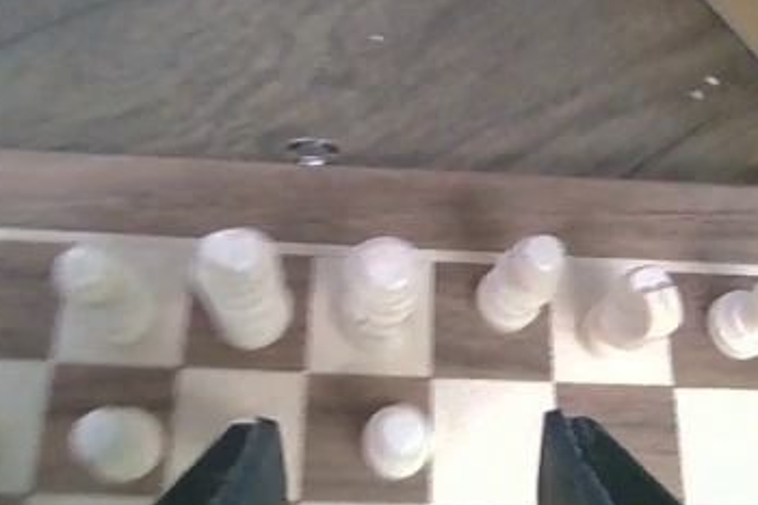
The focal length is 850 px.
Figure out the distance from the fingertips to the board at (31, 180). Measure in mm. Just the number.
164
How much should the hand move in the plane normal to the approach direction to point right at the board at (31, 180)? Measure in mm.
left by 100, then down by 27
